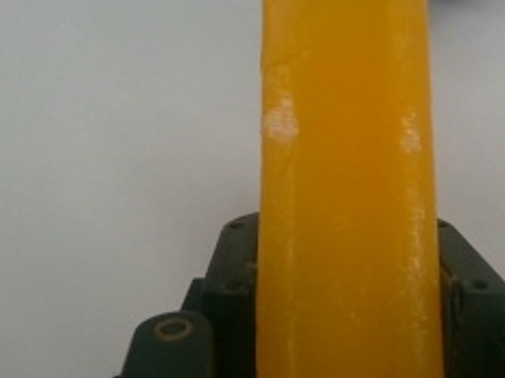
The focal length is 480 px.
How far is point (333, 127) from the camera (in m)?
0.083
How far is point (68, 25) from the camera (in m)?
0.229
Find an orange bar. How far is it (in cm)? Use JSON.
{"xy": [348, 289], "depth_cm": 7.8}
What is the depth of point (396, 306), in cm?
7.7
